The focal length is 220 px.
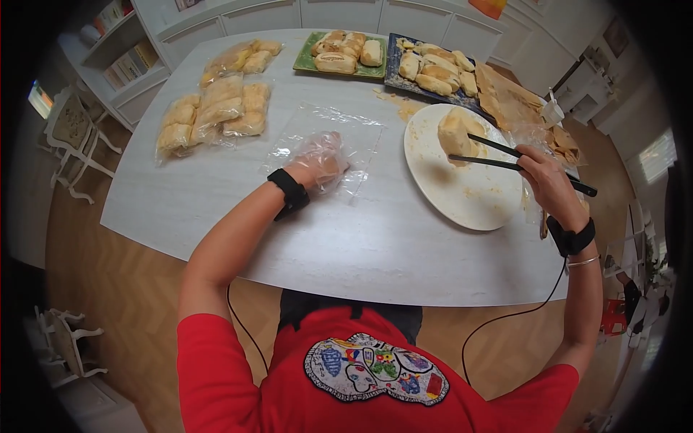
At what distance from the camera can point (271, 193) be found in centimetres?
27.7

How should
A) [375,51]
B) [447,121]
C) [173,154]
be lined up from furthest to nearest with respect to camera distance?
[375,51] > [173,154] > [447,121]

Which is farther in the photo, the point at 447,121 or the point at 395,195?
the point at 395,195

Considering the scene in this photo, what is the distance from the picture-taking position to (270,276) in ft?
1.150

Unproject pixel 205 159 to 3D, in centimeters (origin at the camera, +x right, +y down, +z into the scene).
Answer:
(-30.3, -12.6, 39.2)

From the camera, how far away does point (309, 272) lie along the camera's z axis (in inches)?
14.01

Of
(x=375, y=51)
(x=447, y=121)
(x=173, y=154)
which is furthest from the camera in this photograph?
(x=375, y=51)

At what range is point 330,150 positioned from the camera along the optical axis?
0.335 metres

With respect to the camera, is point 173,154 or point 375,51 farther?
point 375,51

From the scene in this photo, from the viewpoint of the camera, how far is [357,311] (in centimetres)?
45.3

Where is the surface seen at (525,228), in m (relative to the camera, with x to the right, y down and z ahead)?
(0.426, 0.025, 0.398)

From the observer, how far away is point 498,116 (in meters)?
0.478

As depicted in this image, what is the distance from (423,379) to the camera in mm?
204

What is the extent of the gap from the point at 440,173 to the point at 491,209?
0.138m

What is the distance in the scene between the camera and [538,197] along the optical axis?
0.749 feet

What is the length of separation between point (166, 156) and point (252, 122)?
242 mm

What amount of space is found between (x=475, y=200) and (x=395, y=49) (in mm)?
503

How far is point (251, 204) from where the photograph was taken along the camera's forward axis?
10.43 inches

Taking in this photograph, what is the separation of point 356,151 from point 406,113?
0.551 ft

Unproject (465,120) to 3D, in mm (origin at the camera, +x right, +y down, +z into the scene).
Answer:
(263, -216, 403)

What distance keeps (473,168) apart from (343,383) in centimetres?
46.6

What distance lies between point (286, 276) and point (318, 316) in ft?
0.526
